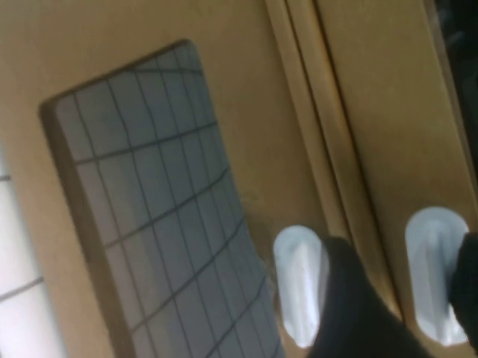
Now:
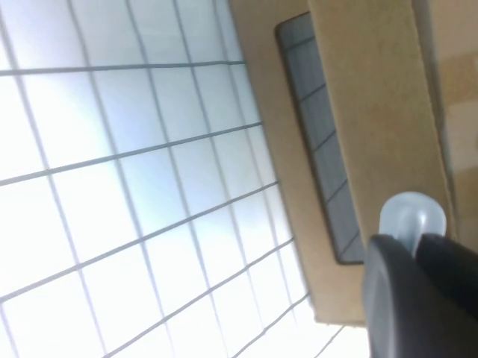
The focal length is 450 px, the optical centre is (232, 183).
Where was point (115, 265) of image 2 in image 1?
out of view
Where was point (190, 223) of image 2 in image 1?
out of view
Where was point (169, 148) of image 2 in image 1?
out of view
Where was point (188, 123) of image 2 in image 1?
out of view
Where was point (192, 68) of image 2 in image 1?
out of view
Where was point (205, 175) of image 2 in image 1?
out of view
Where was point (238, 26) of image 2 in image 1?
out of view
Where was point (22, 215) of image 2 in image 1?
out of view
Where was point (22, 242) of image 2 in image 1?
out of view
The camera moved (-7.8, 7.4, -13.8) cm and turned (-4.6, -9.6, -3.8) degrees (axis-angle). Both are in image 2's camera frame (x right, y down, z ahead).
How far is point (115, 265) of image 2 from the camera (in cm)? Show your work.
Same point in image 1: out of view, so can't triangulate
Estimated depth ~ 24.1 cm
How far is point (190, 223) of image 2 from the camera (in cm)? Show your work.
Same point in image 1: out of view, so can't triangulate
Estimated depth ~ 28.6 cm
